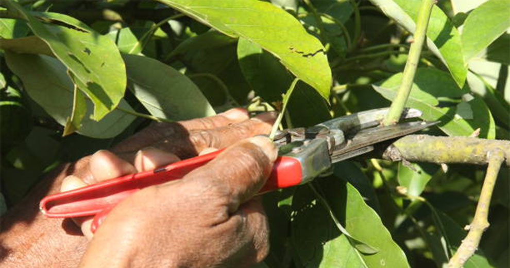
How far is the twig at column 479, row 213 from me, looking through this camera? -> Approximately 63.9 centimetres.
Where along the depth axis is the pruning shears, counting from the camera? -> Approximately 68.7 centimetres.
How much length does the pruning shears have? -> Approximately 21.2 centimetres.
